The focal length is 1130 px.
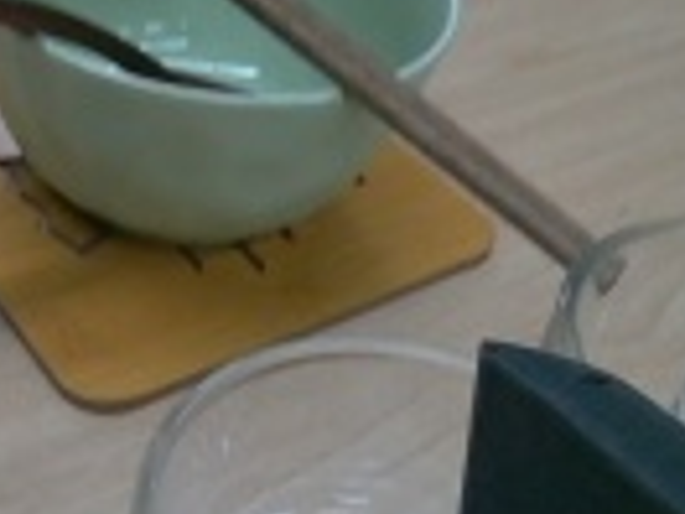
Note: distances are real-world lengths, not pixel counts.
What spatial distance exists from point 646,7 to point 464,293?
19.4cm

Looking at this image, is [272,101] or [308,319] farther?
[308,319]

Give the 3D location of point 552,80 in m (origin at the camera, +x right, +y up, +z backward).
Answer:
(0.067, 0.058, -0.413)

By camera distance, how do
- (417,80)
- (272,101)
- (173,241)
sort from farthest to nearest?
(173,241) > (417,80) > (272,101)

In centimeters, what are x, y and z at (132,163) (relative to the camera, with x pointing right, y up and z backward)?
(-4.8, 2.2, -25.7)

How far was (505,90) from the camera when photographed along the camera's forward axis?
40.3 cm

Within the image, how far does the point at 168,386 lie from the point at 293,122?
2.69 inches

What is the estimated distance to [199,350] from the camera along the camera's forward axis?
276 mm

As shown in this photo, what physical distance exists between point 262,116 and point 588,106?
0.19 m

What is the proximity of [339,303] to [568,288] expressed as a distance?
11.1 cm

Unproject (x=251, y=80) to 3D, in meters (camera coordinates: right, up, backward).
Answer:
(-0.028, 0.052, -0.344)

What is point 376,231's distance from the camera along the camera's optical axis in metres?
0.33

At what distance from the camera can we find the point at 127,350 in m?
0.27

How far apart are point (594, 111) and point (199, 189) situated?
0.18m

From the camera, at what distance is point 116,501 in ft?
0.79

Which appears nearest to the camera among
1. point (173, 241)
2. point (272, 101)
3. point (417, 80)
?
point (272, 101)

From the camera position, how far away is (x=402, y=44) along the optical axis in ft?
1.01

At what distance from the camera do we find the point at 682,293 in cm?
22.2

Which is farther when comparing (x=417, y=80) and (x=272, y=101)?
(x=417, y=80)

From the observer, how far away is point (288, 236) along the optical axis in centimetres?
31.5

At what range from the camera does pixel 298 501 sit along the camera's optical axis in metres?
0.18

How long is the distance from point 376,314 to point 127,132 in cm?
9.1
